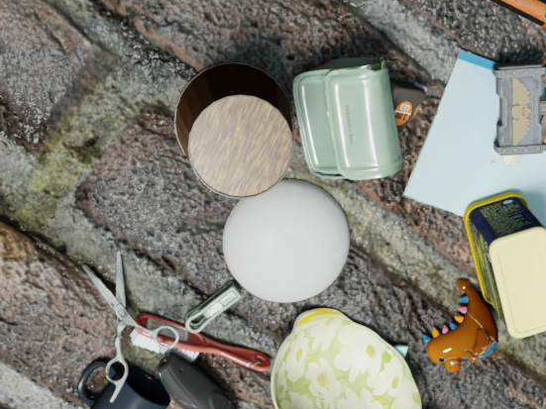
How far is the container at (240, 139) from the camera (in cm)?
93.9
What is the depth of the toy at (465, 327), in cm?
110.0
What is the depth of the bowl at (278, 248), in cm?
104.4
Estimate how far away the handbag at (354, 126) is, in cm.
97.1
